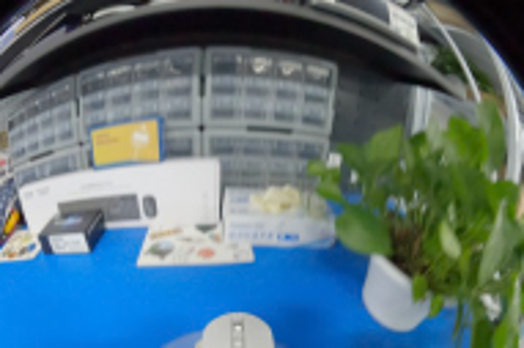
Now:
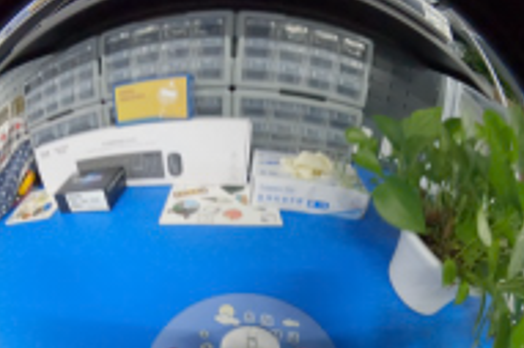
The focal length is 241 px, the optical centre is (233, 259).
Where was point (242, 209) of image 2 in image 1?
[215, 247]
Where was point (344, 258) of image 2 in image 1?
[316, 287]
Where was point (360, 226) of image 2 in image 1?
[331, 253]
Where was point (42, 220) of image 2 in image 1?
[27, 260]
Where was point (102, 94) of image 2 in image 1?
[80, 136]
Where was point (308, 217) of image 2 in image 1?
[279, 250]
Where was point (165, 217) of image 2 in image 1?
[143, 259]
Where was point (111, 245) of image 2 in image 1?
[92, 286]
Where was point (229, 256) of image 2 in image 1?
[203, 294]
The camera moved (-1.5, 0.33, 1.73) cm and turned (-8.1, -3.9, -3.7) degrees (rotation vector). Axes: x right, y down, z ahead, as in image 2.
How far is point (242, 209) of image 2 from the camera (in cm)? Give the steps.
Same point in image 1: (215, 247)
Lens distortion: small
With the camera's turn undone = (215, 247) rotated by (8.1, 3.9, 3.7) degrees = (233, 212)
Shift in x = 233 − 242 = -9 px, too small to triangulate
Depth ≈ 42.1 cm
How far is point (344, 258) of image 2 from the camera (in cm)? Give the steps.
Same point in image 1: (316, 287)
Lens distortion: too large to triangulate
Depth ≈ 34.9 cm
